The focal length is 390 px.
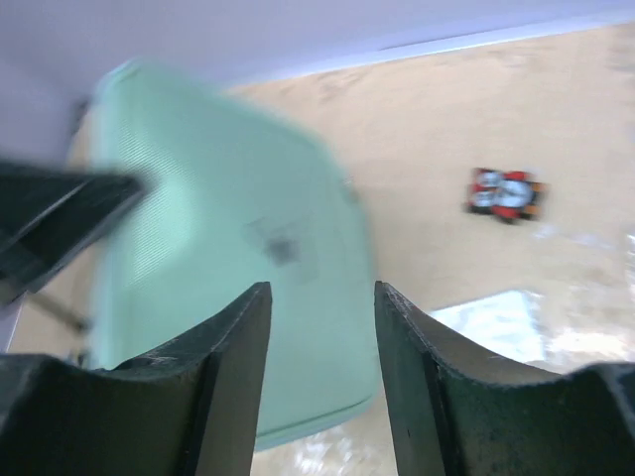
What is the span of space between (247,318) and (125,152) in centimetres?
14.2

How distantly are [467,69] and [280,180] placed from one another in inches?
13.10

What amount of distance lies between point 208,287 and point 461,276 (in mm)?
288

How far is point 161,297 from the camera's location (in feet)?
0.652

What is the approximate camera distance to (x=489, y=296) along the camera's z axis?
1.314 feet

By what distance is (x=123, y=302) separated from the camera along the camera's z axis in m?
0.185

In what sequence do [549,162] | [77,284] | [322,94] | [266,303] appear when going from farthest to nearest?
[77,284]
[322,94]
[549,162]
[266,303]

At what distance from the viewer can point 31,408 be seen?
0.033 metres

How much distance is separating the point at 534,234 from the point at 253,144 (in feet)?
0.991

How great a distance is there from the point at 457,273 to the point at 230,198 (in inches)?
10.70

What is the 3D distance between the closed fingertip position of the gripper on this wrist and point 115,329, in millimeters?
103

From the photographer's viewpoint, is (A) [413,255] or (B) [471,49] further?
(B) [471,49]

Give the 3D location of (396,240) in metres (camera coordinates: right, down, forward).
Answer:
(0.082, -0.004, 0.453)

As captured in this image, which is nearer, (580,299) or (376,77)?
(580,299)

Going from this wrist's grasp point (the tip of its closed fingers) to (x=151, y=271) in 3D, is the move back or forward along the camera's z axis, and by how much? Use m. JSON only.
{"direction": "forward", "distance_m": 0.048}

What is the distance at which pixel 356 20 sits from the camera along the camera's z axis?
53.7cm

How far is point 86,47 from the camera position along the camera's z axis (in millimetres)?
684

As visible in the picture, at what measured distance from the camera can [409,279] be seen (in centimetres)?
43.5

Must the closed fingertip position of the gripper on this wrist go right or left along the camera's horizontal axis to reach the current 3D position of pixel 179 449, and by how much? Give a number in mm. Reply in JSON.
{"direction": "left", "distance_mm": 22}

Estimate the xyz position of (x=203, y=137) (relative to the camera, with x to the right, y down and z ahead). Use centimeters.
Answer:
(-7.5, -6.6, 23.9)

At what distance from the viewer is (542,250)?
396mm

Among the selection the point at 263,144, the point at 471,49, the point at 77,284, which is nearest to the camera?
the point at 263,144

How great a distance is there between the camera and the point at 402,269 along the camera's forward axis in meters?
0.441

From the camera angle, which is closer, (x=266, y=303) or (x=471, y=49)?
(x=266, y=303)

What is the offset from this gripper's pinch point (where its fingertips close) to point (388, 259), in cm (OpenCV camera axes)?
(7.4, 0.0, 30.1)

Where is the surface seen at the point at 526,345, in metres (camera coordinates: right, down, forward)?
(0.194, 0.098, 0.374)

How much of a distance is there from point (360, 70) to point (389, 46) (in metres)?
0.054
